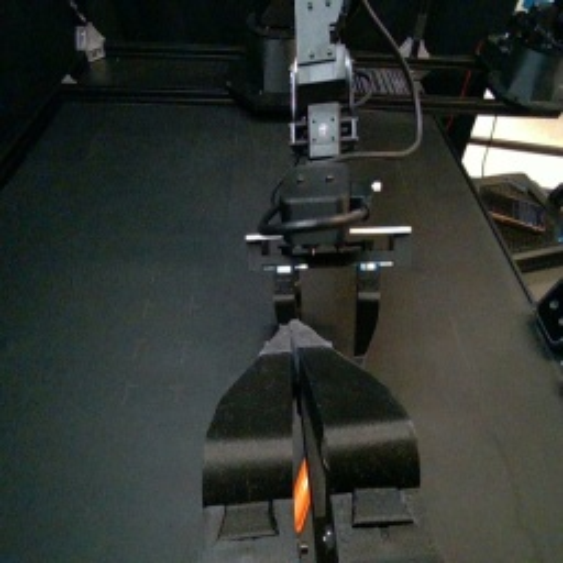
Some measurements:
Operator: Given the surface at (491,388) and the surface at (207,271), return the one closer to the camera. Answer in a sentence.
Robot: The surface at (491,388) is in front.
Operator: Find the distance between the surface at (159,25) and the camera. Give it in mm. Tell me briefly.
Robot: Maybe 794 millimeters.
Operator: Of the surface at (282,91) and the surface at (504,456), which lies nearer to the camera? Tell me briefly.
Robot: Looks like the surface at (504,456).
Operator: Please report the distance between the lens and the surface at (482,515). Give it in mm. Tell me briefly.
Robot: Estimated at 292 millimeters.
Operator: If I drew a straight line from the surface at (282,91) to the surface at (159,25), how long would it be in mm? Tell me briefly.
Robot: About 365 millimeters apart.
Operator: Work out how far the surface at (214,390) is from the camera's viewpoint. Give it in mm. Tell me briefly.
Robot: Somewhere near 344 millimeters.
